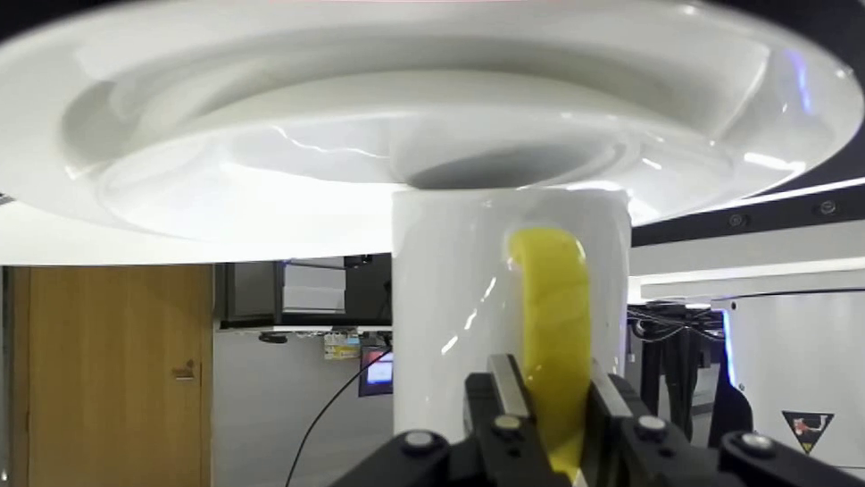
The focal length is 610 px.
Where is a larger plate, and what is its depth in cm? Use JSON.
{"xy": [157, 117], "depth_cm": 12.2}
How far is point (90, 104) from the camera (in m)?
0.123
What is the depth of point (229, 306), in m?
3.777
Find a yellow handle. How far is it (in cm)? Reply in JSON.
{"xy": [545, 251], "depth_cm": 15.2}
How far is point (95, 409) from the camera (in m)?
3.363
